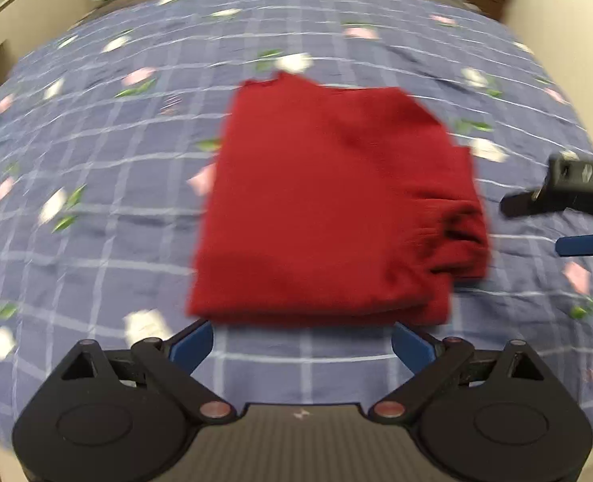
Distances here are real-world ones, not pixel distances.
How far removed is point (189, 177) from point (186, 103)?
135 millimetres

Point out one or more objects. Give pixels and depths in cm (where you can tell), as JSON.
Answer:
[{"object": "bunched cuff", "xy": [460, 234], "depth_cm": 22.7}, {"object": "blue checked bedspread", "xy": [99, 222], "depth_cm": 27.5}, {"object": "red garment", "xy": [331, 210], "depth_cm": 25.5}, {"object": "wall", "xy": [560, 10]}]

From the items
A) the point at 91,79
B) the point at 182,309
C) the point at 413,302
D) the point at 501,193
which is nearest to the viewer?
the point at 413,302

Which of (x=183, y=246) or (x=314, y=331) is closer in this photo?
(x=314, y=331)

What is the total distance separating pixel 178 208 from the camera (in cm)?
28.0

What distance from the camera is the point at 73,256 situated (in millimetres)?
258

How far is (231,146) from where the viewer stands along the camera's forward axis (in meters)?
0.286

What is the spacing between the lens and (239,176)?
0.889 feet

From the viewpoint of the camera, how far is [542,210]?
0.444 ft

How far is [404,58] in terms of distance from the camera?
0.386m

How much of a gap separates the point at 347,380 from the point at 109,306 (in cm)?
22.3

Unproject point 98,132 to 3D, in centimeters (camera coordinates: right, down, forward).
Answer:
(-28.7, -15.9, 33.9)

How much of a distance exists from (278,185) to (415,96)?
24.5cm

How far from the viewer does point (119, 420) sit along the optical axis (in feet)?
0.156

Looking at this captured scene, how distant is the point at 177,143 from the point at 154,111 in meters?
0.090

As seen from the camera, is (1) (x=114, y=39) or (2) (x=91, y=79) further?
(1) (x=114, y=39)

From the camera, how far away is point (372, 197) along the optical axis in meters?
0.256

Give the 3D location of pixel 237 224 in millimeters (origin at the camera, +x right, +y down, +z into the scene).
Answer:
(-50, -14, 246)
